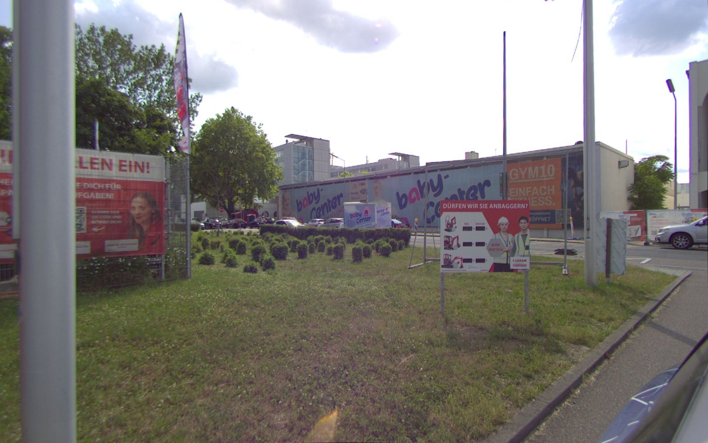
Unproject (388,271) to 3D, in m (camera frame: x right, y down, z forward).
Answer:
(1.02, 1.37, 9.58)

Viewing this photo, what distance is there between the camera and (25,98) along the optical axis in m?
1.53

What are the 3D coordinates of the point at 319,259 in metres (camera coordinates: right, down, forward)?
(-0.94, 1.31, 11.81)

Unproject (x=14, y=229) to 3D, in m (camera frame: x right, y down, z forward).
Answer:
(-4.93, 0.17, 5.40)

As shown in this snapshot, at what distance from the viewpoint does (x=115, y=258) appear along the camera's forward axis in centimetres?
630

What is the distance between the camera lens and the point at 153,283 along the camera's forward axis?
6.42 m

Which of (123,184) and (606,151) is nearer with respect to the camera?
(123,184)

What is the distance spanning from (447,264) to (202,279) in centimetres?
459

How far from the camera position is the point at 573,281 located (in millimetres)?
7224

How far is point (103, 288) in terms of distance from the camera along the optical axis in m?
5.89

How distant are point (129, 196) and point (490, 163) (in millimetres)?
36974

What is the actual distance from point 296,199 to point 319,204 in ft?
21.9

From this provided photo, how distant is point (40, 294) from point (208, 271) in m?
2.72

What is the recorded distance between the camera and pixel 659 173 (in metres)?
33.5

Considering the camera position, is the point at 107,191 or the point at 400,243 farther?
the point at 400,243

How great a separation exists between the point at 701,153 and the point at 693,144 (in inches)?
28.4

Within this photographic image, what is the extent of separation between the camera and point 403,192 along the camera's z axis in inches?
1756

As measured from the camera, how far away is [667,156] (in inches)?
1445

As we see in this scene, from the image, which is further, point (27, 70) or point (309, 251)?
point (309, 251)

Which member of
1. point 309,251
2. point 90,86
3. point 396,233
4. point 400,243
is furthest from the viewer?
point 396,233

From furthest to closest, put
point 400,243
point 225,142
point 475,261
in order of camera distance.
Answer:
point 225,142 > point 400,243 > point 475,261

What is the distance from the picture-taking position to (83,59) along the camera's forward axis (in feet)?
5.40

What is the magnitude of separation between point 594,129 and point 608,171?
28389 millimetres
